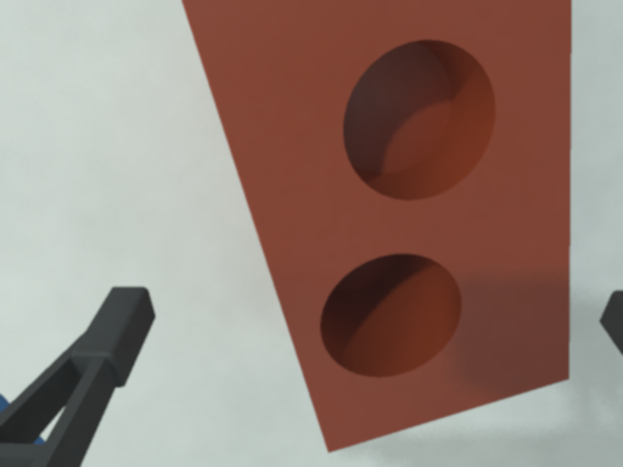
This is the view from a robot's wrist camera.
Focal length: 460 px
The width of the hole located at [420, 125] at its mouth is 0.038 m.
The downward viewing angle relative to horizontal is 65°.
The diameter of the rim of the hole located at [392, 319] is 0.042 m.
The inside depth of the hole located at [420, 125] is 0.025 m.
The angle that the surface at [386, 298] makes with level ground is 90°.
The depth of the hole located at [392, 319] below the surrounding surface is 0.051 m.
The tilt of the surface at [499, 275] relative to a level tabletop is 0°.
